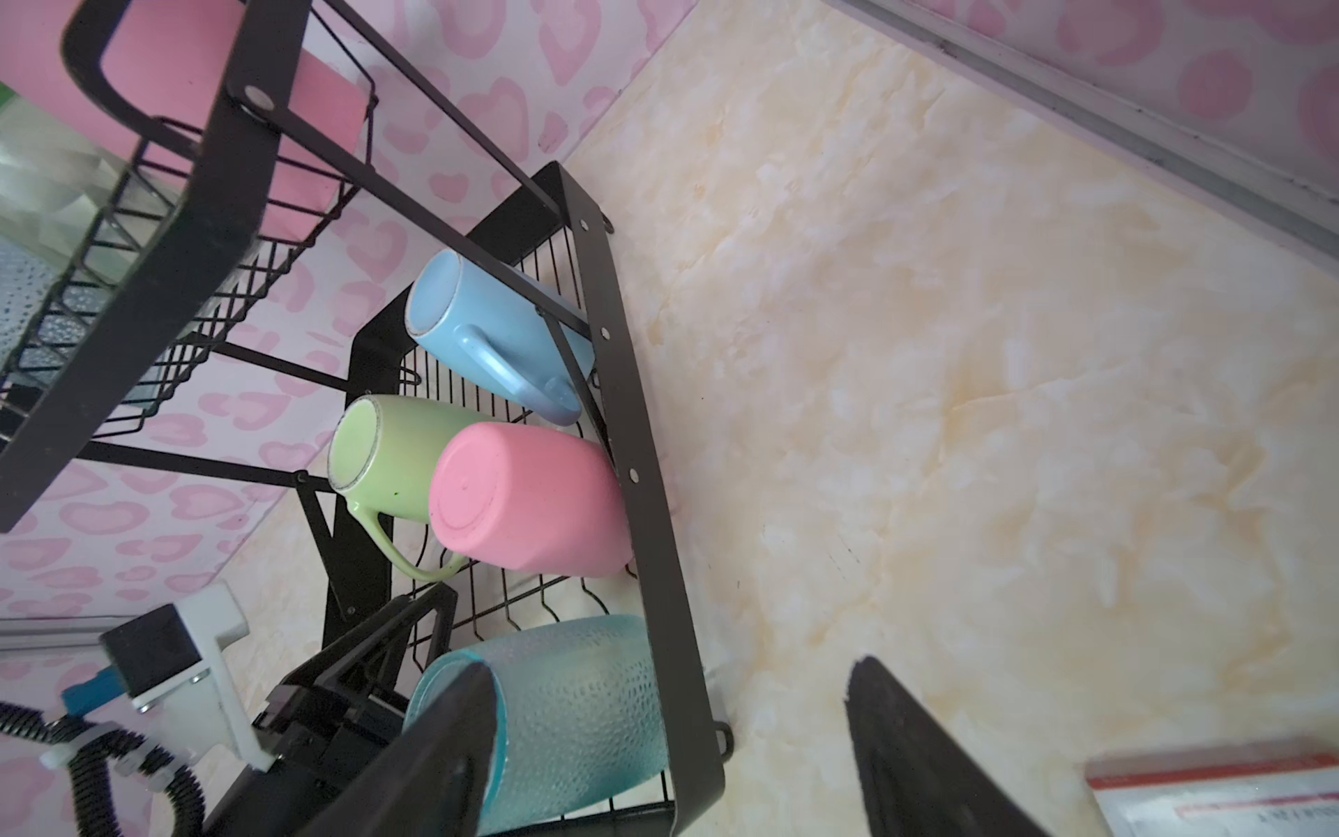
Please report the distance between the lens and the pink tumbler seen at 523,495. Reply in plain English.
Seen from the camera, the pink tumbler seen at 523,495 lies at a depth of 21.5 centimeters.
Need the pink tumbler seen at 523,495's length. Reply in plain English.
The maximum extent of the pink tumbler seen at 523,495 is roughly 10.0 centimeters.
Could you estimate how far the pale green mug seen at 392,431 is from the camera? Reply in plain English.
The pale green mug seen at 392,431 is at a depth of 28.3 centimeters.
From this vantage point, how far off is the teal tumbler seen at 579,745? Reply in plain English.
By my estimate, the teal tumbler seen at 579,745 is 18.6 centimeters from the camera.
